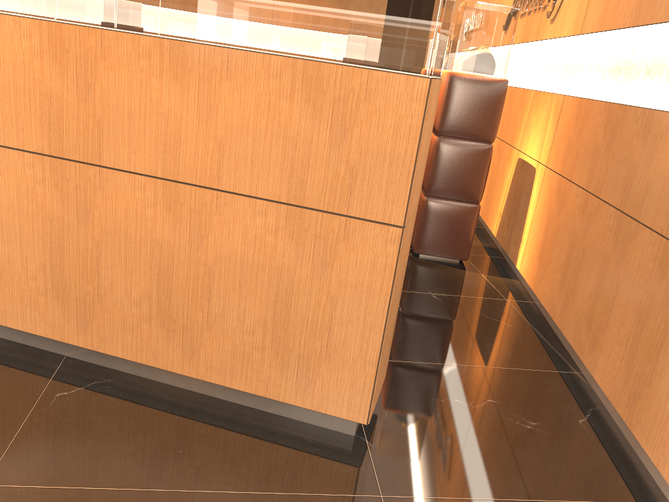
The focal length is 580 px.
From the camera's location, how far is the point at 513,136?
5329 mm

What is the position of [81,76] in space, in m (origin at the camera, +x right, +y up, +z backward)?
(-0.96, 0.67, -2.21)

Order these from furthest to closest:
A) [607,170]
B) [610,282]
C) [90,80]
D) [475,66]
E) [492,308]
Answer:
[475,66] > [492,308] > [607,170] > [610,282] > [90,80]

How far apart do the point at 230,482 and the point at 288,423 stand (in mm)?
420

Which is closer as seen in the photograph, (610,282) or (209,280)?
(209,280)

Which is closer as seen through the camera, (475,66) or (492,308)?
(492,308)

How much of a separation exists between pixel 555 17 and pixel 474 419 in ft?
11.3

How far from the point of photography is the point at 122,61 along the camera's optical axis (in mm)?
2150

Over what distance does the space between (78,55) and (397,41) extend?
1.21 metres

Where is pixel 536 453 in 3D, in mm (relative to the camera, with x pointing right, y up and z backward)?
(862, -865, -2471)

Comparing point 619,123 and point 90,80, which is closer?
point 90,80

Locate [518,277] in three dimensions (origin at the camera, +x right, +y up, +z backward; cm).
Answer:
(149, -21, -470)

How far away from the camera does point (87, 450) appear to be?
6.92 ft

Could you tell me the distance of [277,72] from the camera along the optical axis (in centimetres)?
202

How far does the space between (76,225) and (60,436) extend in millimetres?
832

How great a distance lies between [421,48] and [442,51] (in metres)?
0.23

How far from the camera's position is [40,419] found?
2.23m

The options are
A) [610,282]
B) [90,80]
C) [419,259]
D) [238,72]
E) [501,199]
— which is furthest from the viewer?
[501,199]

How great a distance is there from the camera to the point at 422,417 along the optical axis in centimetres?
261

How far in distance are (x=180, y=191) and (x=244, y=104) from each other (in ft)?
1.42

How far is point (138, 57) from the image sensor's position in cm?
213

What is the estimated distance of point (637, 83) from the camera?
302 centimetres

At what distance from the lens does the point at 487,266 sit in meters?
4.88
